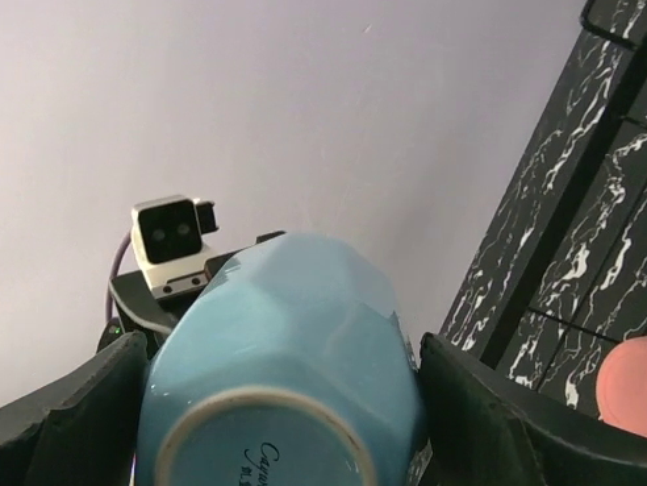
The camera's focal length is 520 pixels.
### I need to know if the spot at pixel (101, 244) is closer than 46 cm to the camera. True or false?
False

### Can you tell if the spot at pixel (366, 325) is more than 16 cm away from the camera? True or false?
False

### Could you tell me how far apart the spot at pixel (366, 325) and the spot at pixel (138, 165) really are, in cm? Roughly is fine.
Roughly 71 cm.

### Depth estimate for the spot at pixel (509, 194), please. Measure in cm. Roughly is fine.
The spot at pixel (509, 194) sits about 76 cm away.

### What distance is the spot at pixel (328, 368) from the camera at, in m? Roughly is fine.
Somewhere near 0.10 m.

